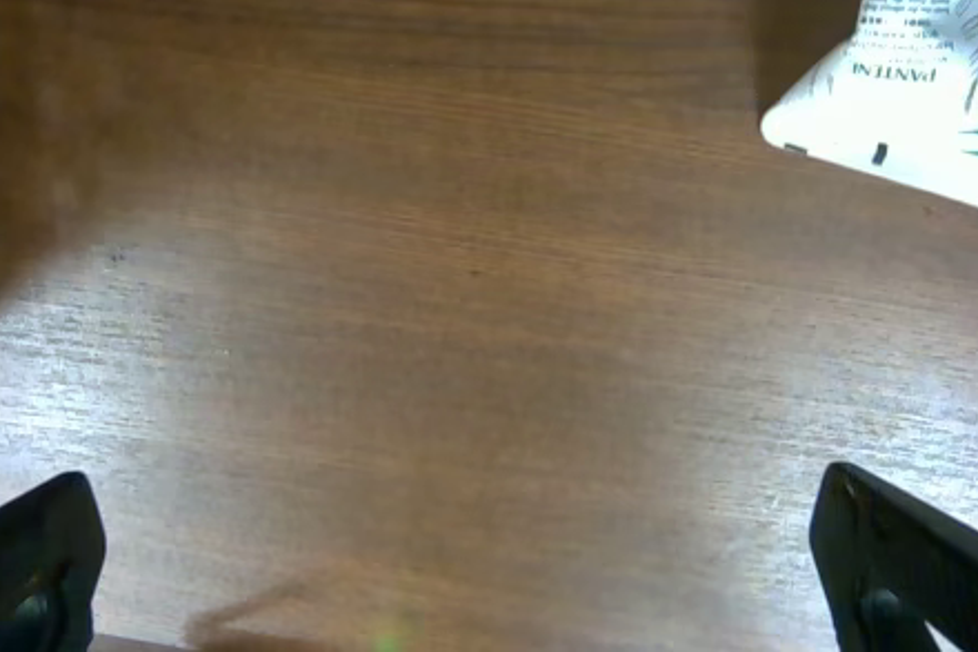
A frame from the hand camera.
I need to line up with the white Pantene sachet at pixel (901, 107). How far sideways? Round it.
The left/right displacement of the white Pantene sachet at pixel (901, 107) relative to the tool tip is 0.13 m to the right.
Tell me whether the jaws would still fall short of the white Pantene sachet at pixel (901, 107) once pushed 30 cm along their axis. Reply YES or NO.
NO
